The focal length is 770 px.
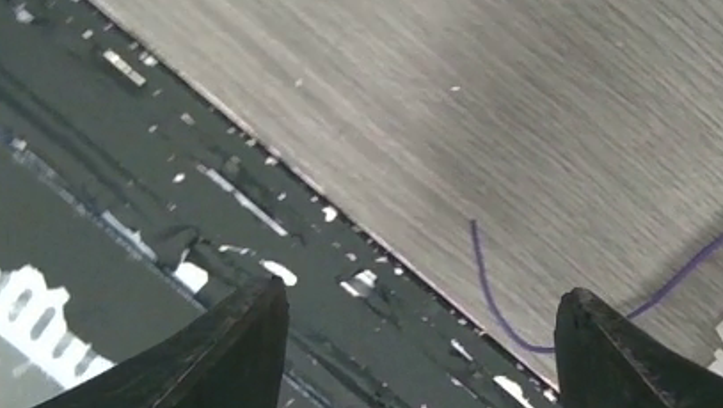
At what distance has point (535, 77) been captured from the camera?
246 millimetres

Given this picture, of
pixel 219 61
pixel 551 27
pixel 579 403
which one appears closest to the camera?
pixel 579 403

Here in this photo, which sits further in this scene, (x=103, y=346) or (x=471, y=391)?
(x=103, y=346)

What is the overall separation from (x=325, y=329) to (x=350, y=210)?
4.6cm

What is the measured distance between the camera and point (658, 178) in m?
0.244

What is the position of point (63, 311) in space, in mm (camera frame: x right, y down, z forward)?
(-111, 41, 300)

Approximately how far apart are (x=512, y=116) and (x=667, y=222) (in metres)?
0.062

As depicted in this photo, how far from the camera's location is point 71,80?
0.923 ft

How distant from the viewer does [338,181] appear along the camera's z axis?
10.59 inches

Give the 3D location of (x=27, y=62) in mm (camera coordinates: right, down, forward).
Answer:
(-117, -50, 284)

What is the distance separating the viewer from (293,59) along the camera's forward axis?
26.3cm

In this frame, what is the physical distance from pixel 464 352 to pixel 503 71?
100 mm

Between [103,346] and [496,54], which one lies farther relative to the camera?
[103,346]

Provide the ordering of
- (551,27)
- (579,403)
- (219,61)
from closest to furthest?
(579,403)
(551,27)
(219,61)

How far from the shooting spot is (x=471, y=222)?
261mm

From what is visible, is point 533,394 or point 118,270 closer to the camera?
point 533,394

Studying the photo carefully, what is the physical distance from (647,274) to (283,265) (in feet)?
0.418

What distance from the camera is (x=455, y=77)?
0.827 ft

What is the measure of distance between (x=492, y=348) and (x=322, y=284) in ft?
0.213

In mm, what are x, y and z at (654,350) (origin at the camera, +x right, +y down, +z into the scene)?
(41, 21, 105)

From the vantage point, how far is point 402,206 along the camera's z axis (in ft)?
0.872

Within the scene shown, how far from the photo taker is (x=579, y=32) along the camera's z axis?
0.788ft

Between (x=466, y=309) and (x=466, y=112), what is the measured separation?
6.9 cm
